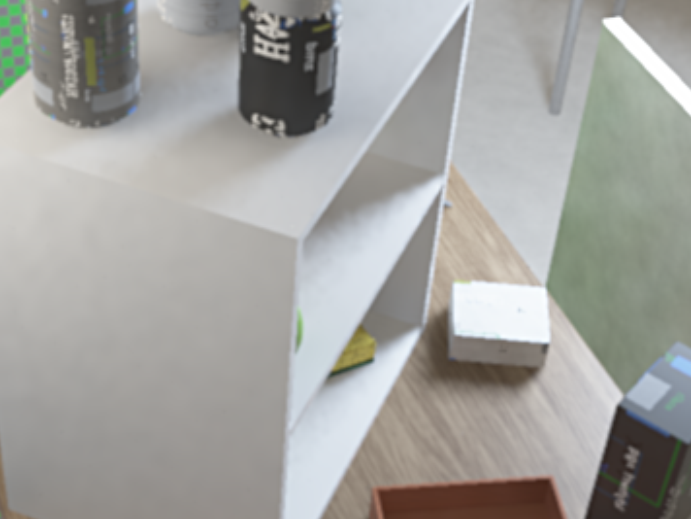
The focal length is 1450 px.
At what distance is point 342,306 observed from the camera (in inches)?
41.34

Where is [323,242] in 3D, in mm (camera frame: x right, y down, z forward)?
(-17, -13, 1106)

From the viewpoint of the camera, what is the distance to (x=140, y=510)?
1046 millimetres

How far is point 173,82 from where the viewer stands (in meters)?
0.952

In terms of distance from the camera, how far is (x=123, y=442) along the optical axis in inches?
39.66

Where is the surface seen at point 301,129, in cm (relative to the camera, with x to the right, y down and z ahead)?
(-2.7, -8.0, 90.6)

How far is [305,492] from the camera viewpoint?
1129 millimetres

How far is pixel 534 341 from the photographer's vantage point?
125.4 centimetres

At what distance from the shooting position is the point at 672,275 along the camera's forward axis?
1.501 meters

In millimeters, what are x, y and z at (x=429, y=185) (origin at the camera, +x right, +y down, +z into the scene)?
(68, -59, 1172)

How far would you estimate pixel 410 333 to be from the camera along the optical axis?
128.3 cm

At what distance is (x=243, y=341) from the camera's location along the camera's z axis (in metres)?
0.904

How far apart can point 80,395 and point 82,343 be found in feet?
0.166
